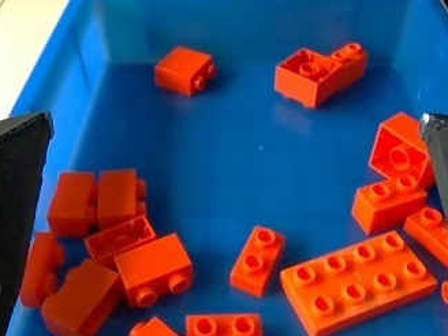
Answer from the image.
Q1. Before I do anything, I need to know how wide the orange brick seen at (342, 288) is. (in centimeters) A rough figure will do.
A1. 3 cm.

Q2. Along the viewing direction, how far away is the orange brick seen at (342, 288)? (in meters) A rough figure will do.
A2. 0.22 m.

